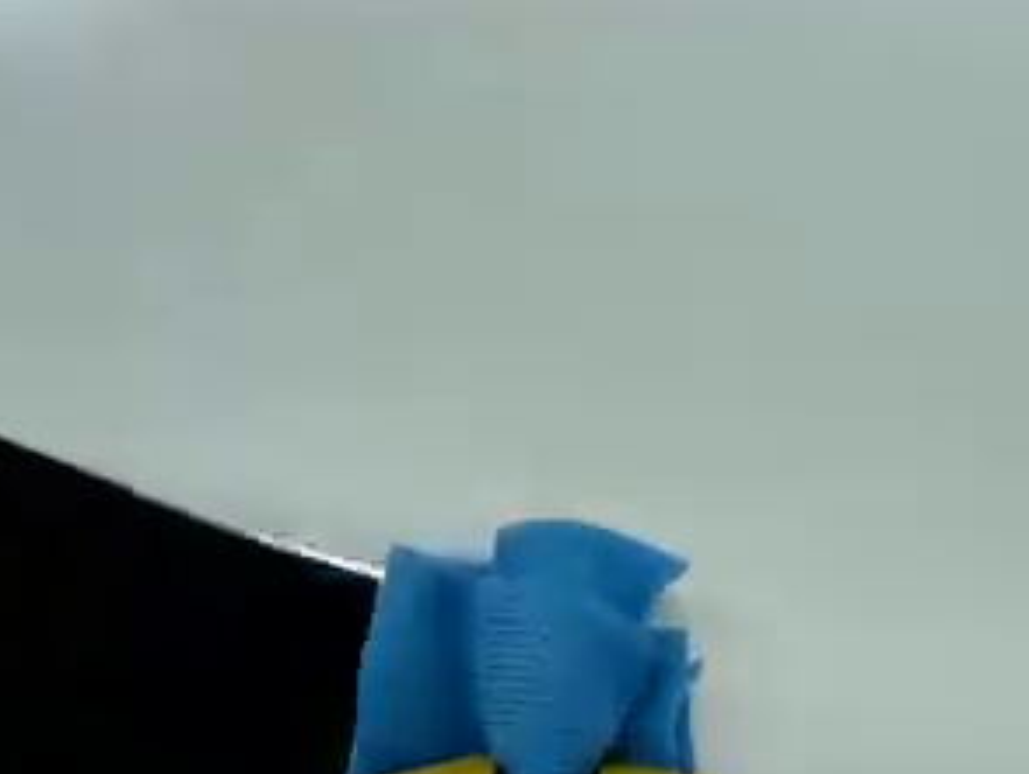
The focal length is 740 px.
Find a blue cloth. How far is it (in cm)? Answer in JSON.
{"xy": [526, 660], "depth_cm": 10.8}
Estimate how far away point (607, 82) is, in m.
0.205
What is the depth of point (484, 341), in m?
0.176
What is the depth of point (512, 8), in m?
0.229
